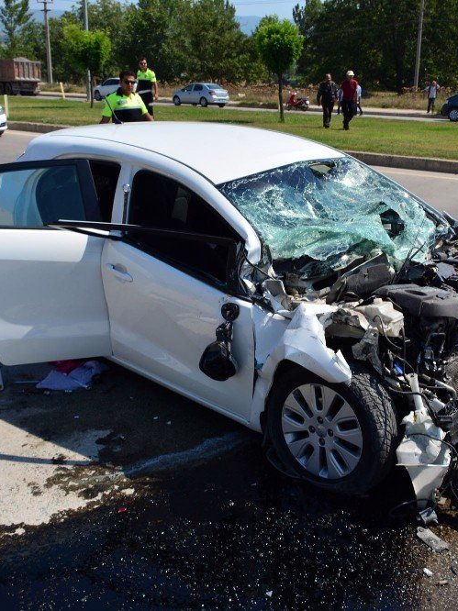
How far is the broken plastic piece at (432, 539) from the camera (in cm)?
328.7
